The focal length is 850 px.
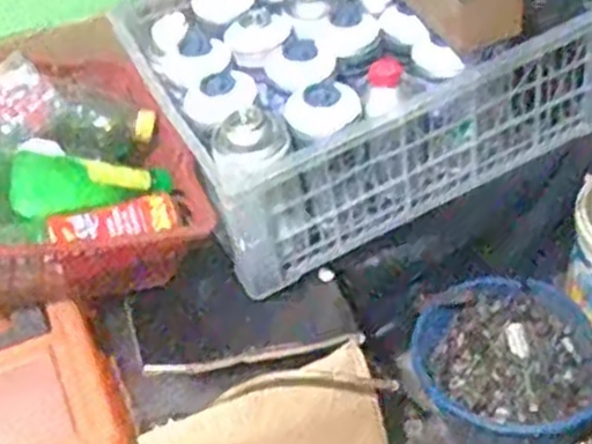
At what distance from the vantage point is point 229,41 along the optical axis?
826 millimetres

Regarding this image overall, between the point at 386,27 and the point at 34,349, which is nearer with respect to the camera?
the point at 34,349

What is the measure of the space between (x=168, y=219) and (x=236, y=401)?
16.5cm

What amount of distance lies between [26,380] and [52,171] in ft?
0.609

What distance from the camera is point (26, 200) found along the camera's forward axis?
73.7 centimetres

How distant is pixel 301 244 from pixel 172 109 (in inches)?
6.55

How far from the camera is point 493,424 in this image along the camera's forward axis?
30.23 inches

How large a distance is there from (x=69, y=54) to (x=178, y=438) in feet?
1.266

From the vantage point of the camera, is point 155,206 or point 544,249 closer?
point 155,206

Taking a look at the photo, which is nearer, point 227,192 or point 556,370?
point 227,192

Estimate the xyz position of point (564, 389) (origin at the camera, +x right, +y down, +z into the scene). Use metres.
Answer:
(0.255, 0.159, 0.787)

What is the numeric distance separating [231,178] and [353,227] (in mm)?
140

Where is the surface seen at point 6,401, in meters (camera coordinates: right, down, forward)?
(-0.224, 0.140, 0.686)

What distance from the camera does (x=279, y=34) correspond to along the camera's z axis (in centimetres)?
82.1

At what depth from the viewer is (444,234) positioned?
86.7 centimetres

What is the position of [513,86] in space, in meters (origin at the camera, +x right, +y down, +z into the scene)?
(0.204, -0.128, 0.784)

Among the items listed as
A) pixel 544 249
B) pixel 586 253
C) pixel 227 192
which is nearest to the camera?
pixel 227 192

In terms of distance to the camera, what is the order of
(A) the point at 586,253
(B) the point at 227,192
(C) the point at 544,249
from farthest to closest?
(C) the point at 544,249
(A) the point at 586,253
(B) the point at 227,192

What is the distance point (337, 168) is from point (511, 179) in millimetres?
215

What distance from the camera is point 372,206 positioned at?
0.785 metres

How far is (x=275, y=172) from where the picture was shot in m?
0.695

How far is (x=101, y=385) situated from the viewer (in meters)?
0.708

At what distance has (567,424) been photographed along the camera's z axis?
0.763 m
